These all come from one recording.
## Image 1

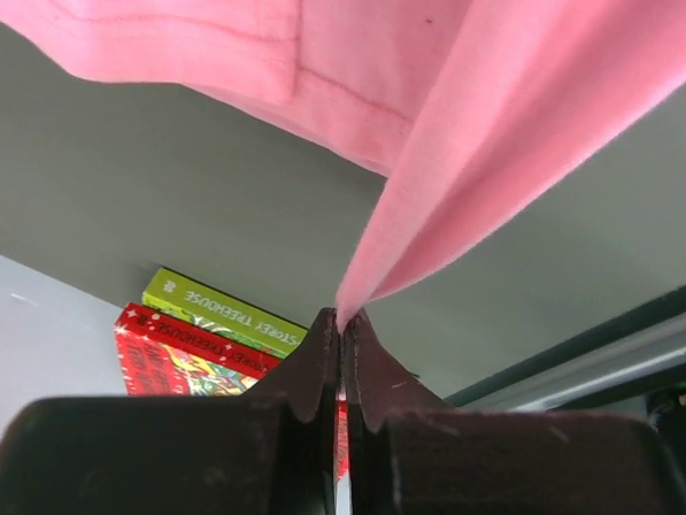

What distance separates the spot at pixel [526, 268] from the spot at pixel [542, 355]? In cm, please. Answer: 8.3 centimeters
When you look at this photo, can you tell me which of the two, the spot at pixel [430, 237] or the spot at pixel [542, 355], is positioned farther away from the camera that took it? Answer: the spot at pixel [542, 355]
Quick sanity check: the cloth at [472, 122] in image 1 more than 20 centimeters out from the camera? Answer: no
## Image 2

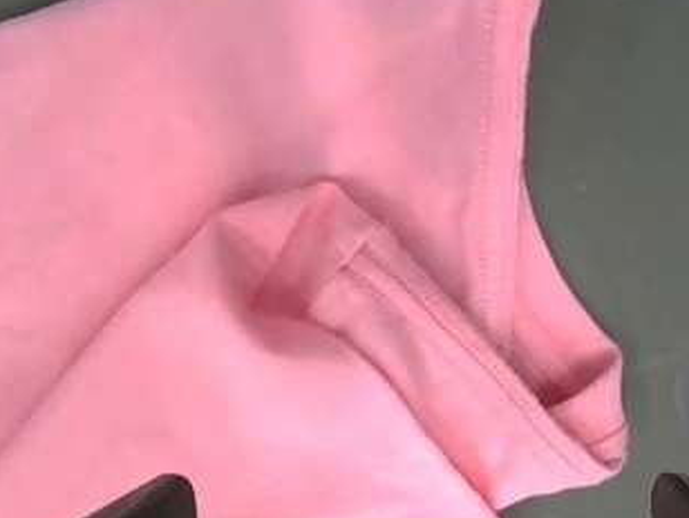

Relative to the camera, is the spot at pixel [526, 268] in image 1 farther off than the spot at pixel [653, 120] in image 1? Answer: yes
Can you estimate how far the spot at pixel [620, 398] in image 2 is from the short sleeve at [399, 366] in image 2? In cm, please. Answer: 6.7 centimeters
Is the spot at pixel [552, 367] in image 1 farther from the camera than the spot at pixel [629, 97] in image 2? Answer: yes
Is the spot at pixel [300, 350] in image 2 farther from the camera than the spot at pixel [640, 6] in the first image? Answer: yes
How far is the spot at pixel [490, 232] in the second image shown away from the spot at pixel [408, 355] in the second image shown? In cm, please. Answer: 4.0 centimeters
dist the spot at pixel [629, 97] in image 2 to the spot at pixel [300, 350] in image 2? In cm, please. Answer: 10.8 centimeters
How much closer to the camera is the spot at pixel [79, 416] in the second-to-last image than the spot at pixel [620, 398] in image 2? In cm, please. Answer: 20.8 centimeters
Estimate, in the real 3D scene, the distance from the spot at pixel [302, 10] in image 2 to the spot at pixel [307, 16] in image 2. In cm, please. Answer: 0.2 centimeters
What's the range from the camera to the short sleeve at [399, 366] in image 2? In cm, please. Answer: 22.7 centimeters
